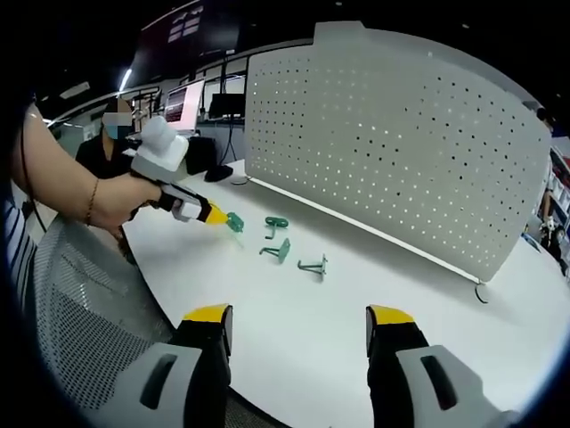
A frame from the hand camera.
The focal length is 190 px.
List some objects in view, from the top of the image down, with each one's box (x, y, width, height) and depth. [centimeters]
computer monitor: [165, 80, 39, 51]; 59.7 cm
computer monitor: [208, 94, 37, 25]; 239.6 cm

